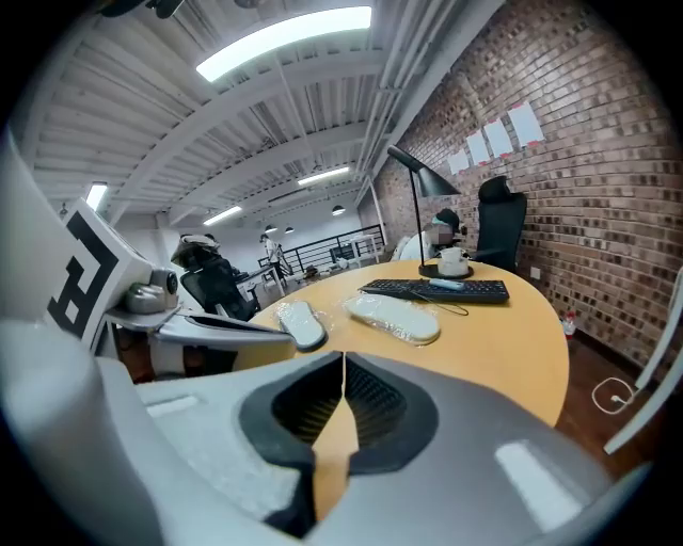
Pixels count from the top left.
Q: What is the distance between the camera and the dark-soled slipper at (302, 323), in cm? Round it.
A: 43 centimeters.
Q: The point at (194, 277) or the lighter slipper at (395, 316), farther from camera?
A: The point at (194, 277).
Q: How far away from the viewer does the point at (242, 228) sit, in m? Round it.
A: 4.91 meters.
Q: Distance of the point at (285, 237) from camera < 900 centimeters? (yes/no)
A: Yes.
